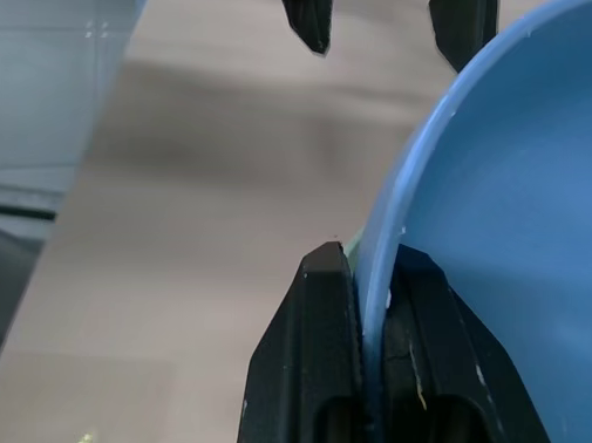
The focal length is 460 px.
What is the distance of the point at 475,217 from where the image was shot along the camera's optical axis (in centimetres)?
11.3

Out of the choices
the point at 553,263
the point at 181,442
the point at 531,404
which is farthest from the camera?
the point at 181,442

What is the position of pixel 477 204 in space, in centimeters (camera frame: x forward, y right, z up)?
(11.3, 4.5, 0.4)

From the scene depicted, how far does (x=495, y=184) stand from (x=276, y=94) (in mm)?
208

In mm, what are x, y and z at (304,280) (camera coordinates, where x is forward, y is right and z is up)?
(72, 1, -9)

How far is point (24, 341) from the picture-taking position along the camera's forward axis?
207mm

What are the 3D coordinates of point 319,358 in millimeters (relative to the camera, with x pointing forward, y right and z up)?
(61, 3, -18)

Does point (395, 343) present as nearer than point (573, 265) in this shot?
Yes

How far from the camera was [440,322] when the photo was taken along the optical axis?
0.212 ft

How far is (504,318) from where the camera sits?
117mm

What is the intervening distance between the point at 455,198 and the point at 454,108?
4.7cm

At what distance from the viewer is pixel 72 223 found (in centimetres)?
23.7

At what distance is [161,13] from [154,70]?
0.178 ft

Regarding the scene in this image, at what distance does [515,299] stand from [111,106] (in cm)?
24.4

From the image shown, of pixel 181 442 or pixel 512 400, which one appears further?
pixel 181 442

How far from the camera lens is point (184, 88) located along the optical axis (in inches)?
11.33

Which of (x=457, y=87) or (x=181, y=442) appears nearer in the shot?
(x=457, y=87)

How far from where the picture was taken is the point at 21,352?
20.5 cm

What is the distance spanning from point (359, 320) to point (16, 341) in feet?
0.64

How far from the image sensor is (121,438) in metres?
0.20

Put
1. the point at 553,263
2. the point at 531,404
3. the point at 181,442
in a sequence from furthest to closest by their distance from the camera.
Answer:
the point at 181,442 > the point at 553,263 > the point at 531,404

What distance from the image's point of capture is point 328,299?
0.223 ft

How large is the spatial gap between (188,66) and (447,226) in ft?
0.78
